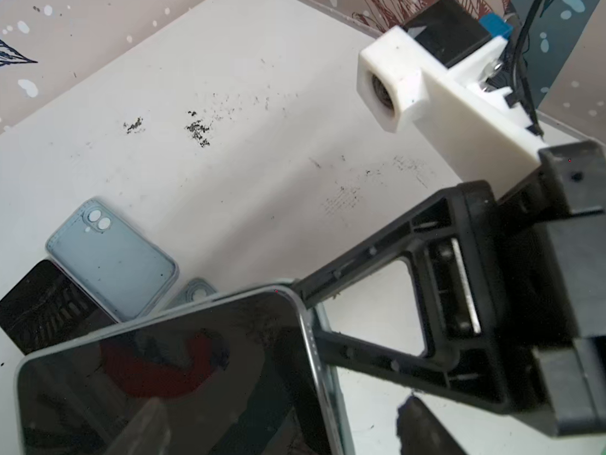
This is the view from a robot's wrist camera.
As seen in the photo, from the blue case at (x=116, y=270) the gripper is off to the right.
Compared with the dark phone, the jaws are further to the right in the image.
